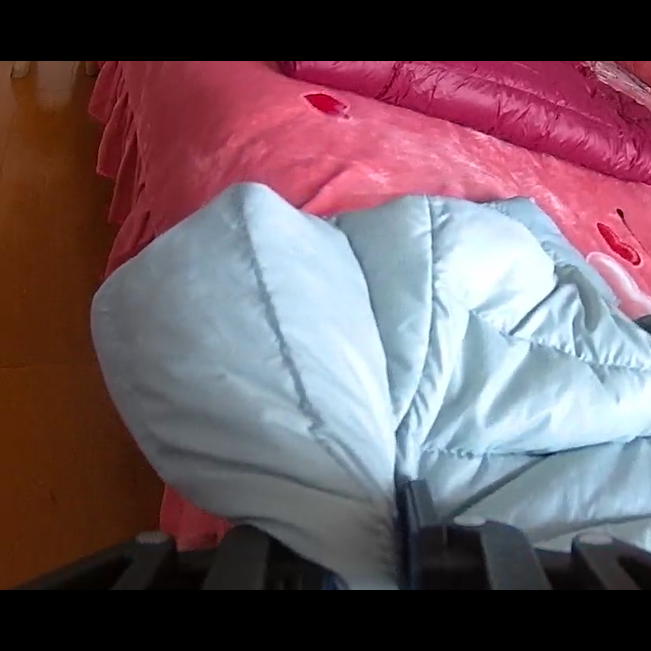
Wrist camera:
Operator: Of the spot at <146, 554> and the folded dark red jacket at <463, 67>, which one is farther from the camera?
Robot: Looks like the folded dark red jacket at <463, 67>.
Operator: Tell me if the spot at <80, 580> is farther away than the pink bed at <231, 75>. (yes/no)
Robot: no
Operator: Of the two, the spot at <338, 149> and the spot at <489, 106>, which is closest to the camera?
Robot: That would be the spot at <338, 149>.
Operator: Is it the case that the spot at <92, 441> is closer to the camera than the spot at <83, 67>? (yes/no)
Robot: yes
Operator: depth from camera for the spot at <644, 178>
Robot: It's roughly 23.0 inches from the lens.
